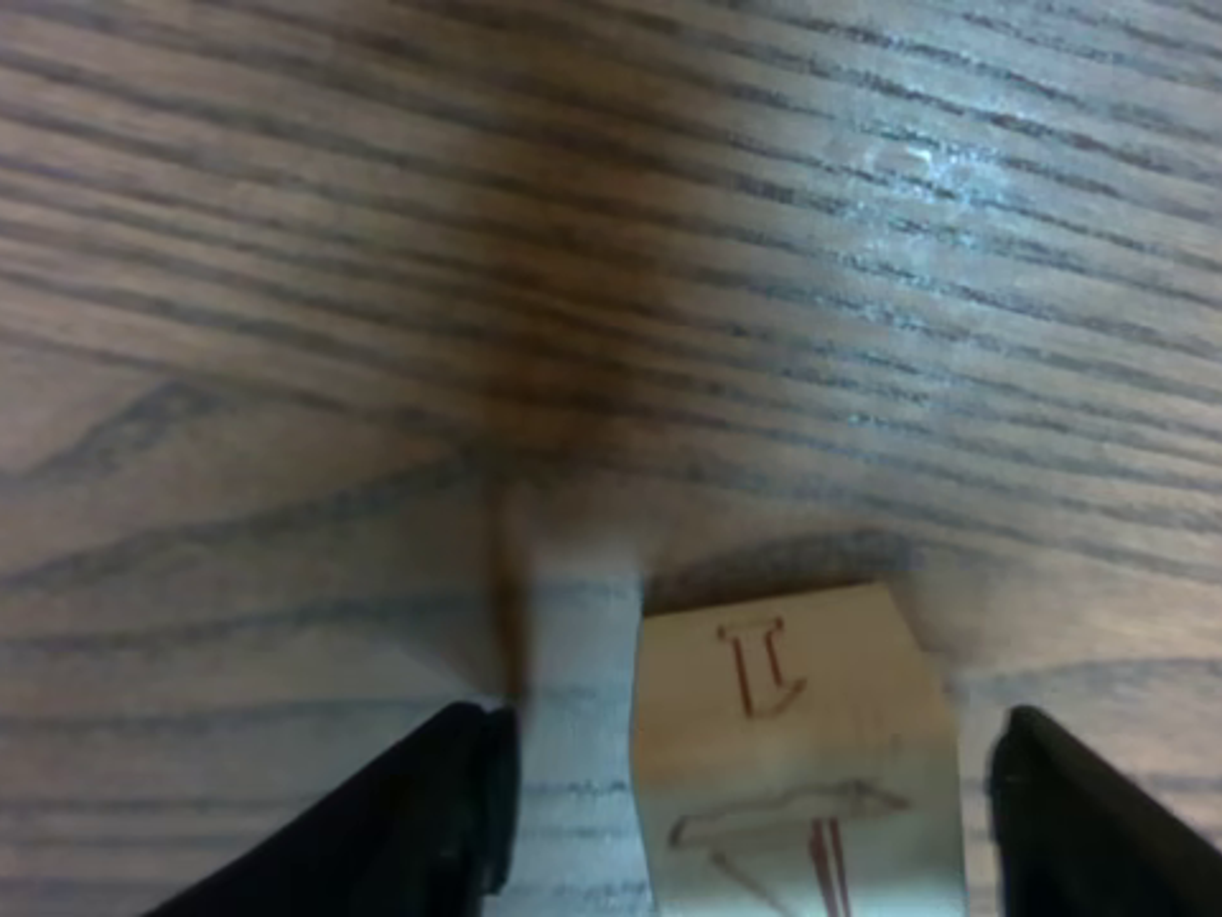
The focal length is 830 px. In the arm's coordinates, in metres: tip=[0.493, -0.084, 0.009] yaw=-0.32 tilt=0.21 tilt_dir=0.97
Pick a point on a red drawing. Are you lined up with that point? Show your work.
Red drawing: pixel (767, 691)
Spot straight below the gripper: (719, 752)
Error right in the picture ≈ 0.004 m
Error up in the picture ≈ 0.012 m
Picture right, in the arm's axes = (cos(yaw), sin(yaw)) = (cos(-0.32), sin(-0.32)) = (0.949, -0.315)
Picture up, in the arm's axes = (-sin(yaw), cos(yaw)) = (0.315, 0.949)
Move = error right * picture right + error up * picture up = 0.004 * (0.949, -0.315) + 0.012 * (0.315, 0.949) = (0.008, 0.010) m
New position = tip + move = (0.493, -0.084) + (0.008, 0.010) = (0.501, -0.074) m
Distance to move = sqrt(0.008^2 + 0.010^2) = 0.013 m
Lined up (within 0.02 m)? 0.013 < 0.02, so yes
